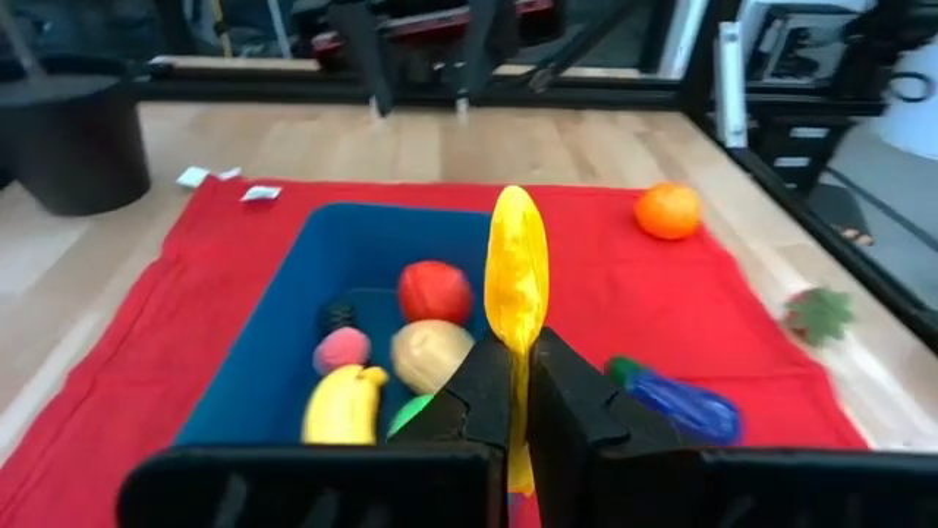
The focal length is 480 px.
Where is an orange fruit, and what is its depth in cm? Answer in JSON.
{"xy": [669, 203], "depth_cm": 38.6}
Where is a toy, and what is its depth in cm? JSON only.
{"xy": [340, 417], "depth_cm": 21.5}
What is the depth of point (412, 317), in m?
0.284
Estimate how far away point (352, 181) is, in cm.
45.2
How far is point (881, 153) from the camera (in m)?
2.643
